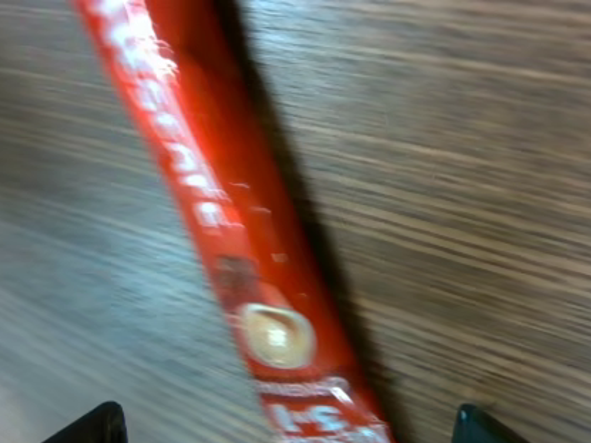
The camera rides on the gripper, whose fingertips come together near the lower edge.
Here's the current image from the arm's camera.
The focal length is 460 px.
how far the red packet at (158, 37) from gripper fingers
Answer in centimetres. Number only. 7.8
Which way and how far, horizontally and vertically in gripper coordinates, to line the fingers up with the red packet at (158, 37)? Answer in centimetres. left 2.3, up 7.2
